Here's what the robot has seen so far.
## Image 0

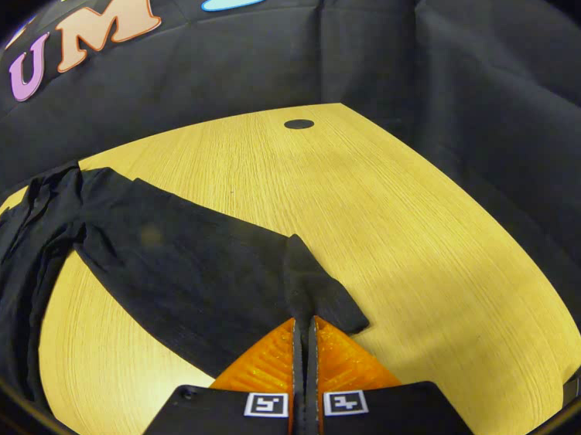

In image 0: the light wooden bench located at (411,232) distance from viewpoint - 21.2 cm
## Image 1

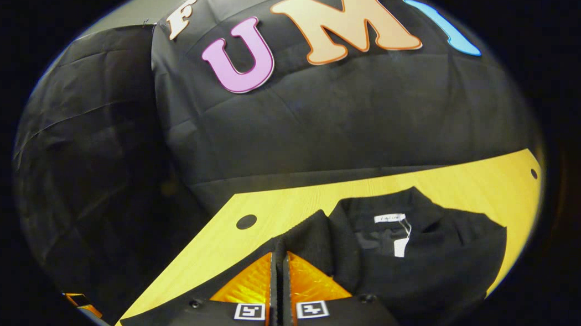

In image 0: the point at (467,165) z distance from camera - 56.3 cm
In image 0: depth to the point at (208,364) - 12.8 cm
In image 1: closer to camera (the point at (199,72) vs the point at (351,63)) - the point at (351,63)
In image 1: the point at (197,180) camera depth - 79.8 cm
